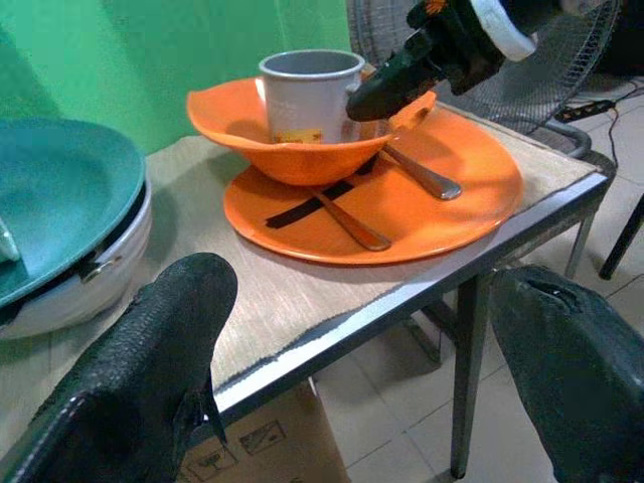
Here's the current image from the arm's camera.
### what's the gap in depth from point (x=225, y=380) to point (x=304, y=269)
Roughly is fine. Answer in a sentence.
Along the optical axis, point (x=304, y=269) lies beyond point (x=225, y=380) by 5 cm.

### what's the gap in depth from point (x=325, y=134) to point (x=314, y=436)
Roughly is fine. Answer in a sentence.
Along the optical axis, point (x=314, y=436) lies beyond point (x=325, y=134) by 23 cm.

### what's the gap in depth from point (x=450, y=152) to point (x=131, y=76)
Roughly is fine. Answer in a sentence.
Along the optical axis, point (x=131, y=76) lies beyond point (x=450, y=152) by 5 cm.

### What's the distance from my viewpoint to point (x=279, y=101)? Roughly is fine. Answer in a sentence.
The range from the camera to point (x=279, y=101) is 30 cm.

